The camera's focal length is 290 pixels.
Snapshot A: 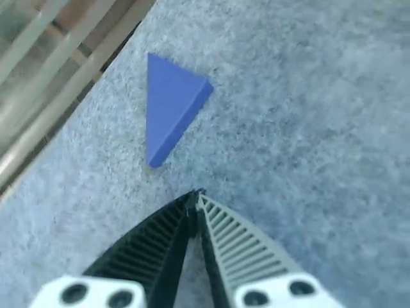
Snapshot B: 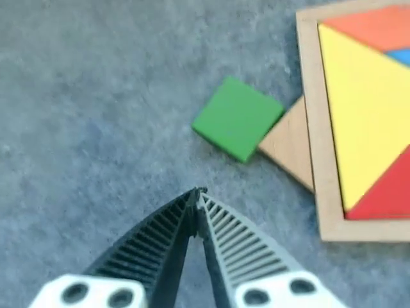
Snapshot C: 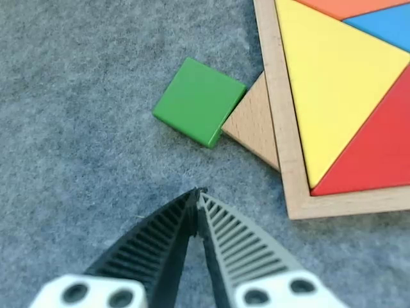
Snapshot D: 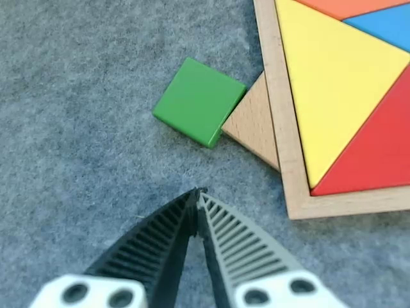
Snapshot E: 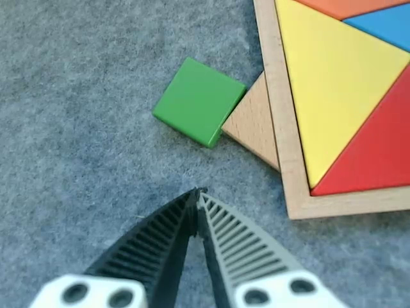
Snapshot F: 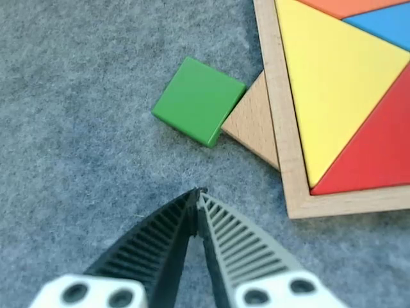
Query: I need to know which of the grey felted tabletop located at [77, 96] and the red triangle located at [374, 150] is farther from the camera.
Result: grey felted tabletop
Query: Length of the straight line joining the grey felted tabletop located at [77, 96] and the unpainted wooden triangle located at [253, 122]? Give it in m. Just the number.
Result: 0.111
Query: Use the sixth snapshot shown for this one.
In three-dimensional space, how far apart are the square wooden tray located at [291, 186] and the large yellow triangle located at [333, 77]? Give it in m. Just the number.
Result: 0.052
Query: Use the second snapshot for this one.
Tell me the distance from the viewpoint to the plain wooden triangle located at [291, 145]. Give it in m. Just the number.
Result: 0.142
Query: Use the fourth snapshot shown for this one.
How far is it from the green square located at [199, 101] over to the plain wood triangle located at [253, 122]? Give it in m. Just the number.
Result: 0.029
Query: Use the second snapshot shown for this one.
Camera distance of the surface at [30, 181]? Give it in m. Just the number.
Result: 0.193
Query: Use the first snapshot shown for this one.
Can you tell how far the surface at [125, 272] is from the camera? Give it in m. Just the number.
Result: 0.086
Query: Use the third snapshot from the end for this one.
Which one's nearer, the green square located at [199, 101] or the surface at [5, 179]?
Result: green square located at [199, 101]
